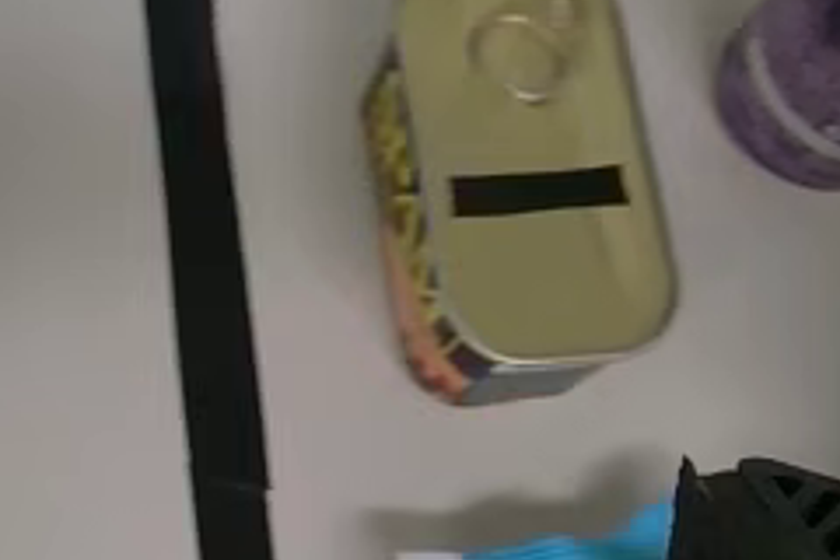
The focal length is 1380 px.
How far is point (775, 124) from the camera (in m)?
0.365
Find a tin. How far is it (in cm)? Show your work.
Location: (523, 229)
Endpoints: (380, 198), (645, 149)
Span in pixels = sqrt((645 - 380)**2 + (198 - 149)**2) = 269 px
Physical span ~ 6.3 cm
Distance from the camera = focal length * physical span / span in pixels = 1380 * 6.3 / 269 = 32.3 cm
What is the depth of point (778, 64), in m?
0.355
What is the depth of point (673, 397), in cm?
36.0
